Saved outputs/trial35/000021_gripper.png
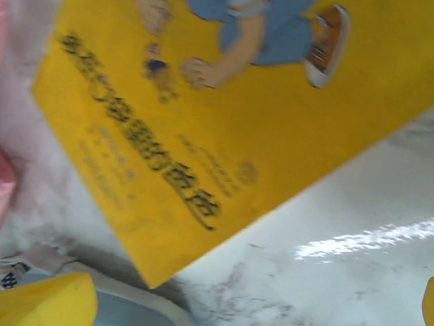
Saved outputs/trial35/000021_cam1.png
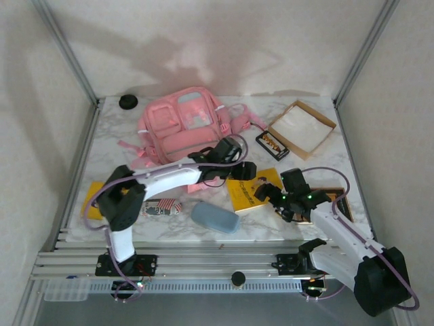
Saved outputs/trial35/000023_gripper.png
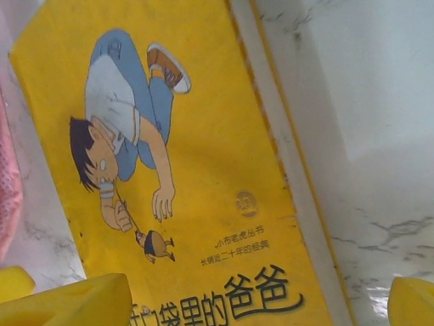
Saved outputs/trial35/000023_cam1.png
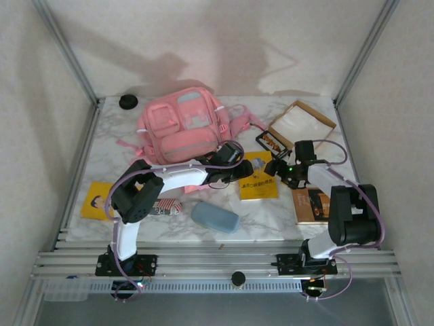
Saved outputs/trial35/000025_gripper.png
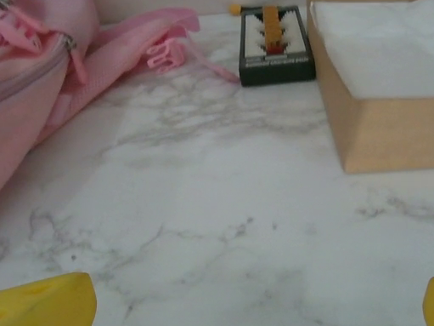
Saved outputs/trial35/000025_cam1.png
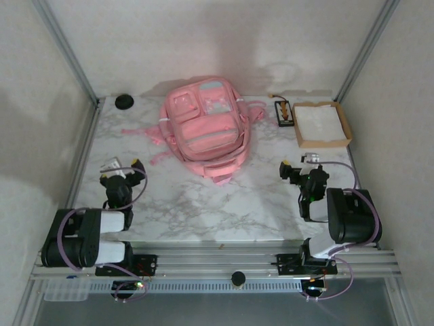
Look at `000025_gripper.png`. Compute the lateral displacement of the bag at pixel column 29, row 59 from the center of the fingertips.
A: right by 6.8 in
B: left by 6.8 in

B: left by 6.8 in

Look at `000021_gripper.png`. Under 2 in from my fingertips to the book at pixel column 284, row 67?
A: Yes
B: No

B: No

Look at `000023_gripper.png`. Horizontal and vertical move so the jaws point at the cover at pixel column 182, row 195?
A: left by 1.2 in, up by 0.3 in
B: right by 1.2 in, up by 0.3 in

A: left by 1.2 in, up by 0.3 in

